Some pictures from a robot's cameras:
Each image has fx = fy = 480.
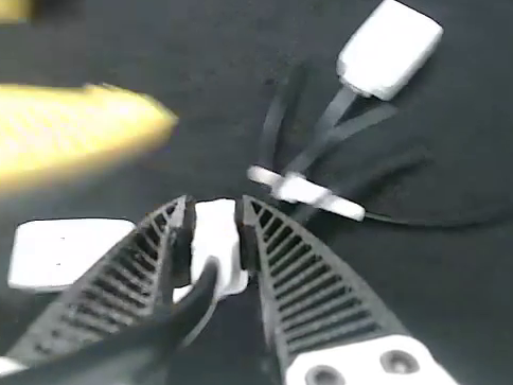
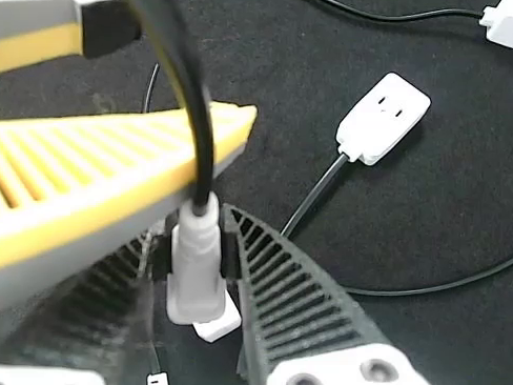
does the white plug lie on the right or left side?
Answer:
right
